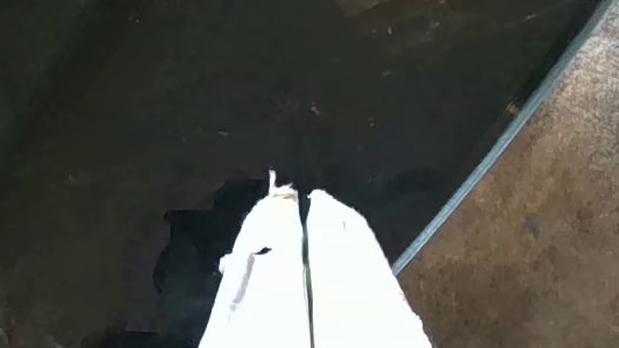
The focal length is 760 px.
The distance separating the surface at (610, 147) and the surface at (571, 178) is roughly 3.7 centimetres.
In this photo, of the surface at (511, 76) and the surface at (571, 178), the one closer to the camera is the surface at (511, 76).
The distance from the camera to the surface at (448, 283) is 58.6 centimetres.
